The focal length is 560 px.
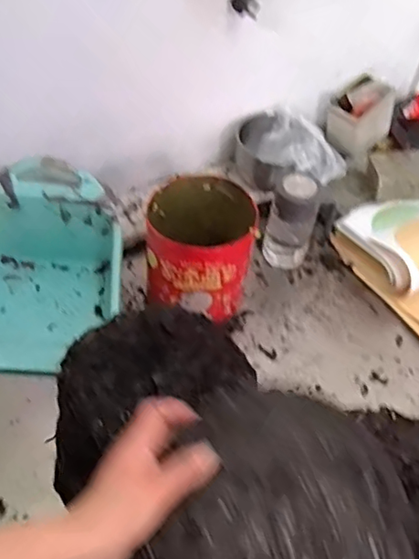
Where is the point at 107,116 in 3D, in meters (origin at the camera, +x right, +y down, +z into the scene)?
(-0.166, -0.263, 0.927)

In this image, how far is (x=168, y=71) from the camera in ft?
3.011

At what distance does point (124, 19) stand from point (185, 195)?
265 mm

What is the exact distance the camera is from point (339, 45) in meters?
1.046

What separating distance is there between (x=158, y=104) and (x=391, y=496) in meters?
0.733

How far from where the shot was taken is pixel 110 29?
837 mm

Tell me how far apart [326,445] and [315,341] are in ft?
1.532

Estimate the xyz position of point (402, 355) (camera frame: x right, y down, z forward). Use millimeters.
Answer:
(300, 119, 876)

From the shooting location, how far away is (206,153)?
1048 mm

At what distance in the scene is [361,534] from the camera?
0.399 metres

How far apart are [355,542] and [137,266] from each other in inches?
25.27

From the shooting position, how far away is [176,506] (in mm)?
403

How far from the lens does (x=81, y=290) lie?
0.908 m

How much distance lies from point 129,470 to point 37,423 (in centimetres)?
39.2

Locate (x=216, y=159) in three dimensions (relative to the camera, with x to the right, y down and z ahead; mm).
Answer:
(13, -223, 1067)

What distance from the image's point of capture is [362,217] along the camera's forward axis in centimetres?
99.8

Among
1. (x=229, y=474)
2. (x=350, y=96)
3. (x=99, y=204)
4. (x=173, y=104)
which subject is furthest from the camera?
(x=350, y=96)

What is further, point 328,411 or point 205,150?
point 205,150

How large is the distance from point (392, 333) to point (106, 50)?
2.028 feet

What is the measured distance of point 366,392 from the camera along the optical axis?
0.836 m

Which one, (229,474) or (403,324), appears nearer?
(229,474)

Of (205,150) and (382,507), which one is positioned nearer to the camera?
(382,507)

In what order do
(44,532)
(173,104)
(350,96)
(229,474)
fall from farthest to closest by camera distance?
1. (350,96)
2. (173,104)
3. (229,474)
4. (44,532)
